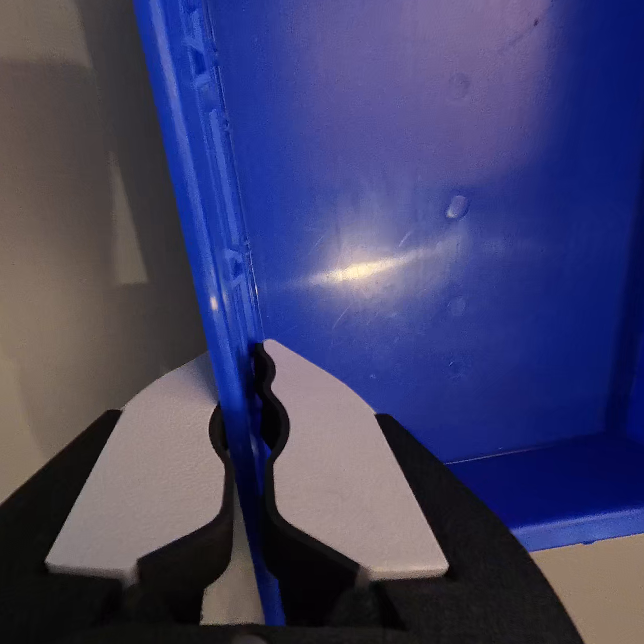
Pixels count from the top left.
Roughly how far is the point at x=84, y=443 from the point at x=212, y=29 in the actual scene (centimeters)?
15.8 centimeters
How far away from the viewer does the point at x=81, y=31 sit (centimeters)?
15.4 centimeters
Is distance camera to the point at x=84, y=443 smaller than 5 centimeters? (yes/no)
no
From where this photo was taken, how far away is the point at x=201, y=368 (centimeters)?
10.6 centimeters
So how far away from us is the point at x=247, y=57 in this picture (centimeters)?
16.8 centimeters
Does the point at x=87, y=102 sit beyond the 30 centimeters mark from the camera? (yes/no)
no
